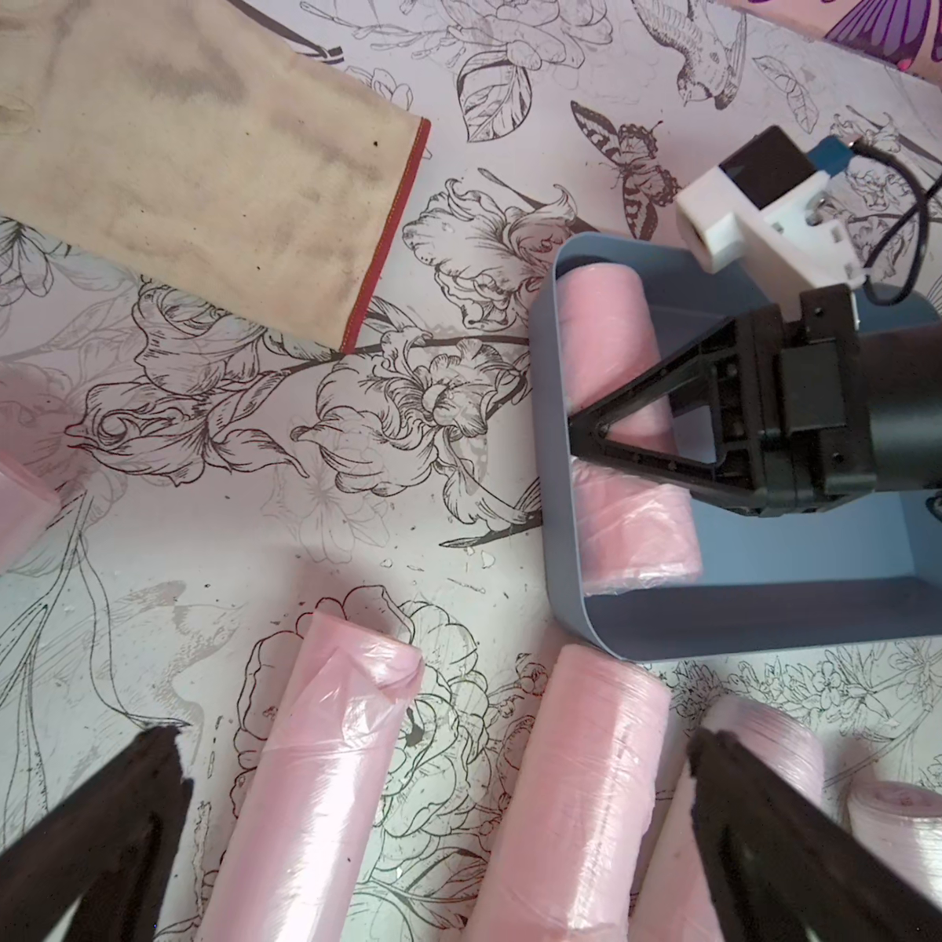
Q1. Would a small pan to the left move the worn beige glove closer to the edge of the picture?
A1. no

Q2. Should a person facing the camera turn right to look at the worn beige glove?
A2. yes

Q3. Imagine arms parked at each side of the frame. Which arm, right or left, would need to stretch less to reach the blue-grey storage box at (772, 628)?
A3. right

